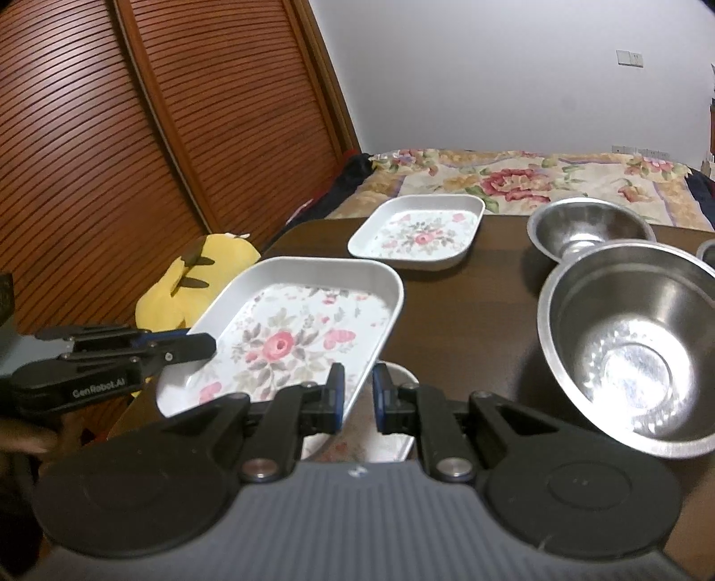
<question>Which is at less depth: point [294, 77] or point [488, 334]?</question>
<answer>Point [488, 334].</answer>
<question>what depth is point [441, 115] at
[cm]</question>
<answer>~183.2cm.</answer>
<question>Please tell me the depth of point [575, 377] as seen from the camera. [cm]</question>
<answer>~18.7cm.</answer>
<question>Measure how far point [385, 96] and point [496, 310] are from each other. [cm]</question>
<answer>~211.3cm.</answer>
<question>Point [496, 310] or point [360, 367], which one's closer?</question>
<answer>Point [360, 367].</answer>
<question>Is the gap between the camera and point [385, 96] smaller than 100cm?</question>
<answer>No.</answer>
